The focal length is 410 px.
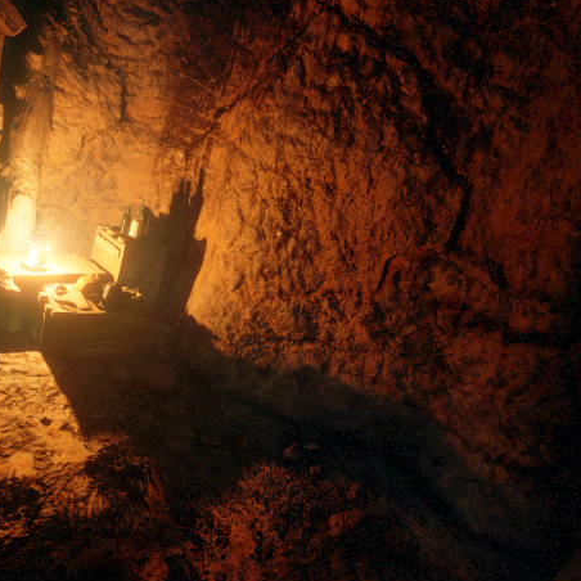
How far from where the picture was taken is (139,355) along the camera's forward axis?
14.3ft

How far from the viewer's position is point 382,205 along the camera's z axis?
364 centimetres

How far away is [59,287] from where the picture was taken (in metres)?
4.05

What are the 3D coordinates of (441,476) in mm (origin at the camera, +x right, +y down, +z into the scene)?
(1414, 1750, 3888)

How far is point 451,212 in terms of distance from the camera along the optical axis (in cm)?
339

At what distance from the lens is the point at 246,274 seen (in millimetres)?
4411

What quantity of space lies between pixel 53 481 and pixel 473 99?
3.94 m

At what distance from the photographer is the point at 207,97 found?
4974mm

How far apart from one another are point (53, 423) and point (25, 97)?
311 centimetres

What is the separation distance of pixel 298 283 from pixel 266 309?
45cm

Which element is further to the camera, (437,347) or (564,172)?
(437,347)

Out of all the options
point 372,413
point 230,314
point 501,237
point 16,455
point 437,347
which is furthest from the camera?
point 230,314

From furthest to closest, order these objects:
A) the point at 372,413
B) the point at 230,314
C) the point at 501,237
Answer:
the point at 230,314 → the point at 372,413 → the point at 501,237

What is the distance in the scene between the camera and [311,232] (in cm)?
405

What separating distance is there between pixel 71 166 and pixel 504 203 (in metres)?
4.94

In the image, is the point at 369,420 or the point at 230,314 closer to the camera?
the point at 369,420

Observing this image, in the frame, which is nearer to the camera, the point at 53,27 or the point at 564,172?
the point at 564,172

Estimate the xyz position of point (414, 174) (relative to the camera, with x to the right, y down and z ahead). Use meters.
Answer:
(1.00, -0.94, 3.43)

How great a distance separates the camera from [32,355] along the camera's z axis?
3721 millimetres

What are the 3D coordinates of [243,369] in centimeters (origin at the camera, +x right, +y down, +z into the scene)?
(-51, 84, 434)

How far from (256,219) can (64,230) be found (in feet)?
10.3

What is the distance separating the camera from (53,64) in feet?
12.9

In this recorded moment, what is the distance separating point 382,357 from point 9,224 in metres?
4.11
